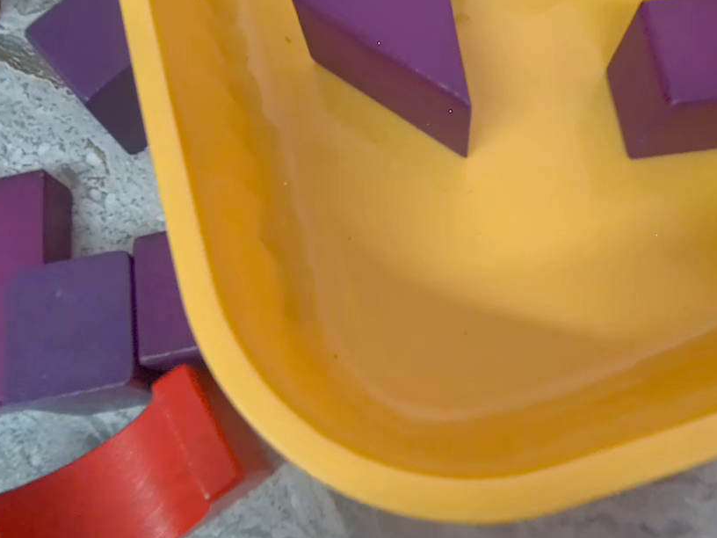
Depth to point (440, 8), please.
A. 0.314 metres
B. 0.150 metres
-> B
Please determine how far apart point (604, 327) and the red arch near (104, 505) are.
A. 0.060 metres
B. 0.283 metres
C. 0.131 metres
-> C
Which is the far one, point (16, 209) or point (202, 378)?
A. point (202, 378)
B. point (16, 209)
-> B
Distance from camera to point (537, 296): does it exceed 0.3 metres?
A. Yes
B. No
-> B
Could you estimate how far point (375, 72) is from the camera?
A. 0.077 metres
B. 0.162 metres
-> B
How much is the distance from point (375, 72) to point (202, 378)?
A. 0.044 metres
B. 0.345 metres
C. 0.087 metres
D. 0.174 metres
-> C
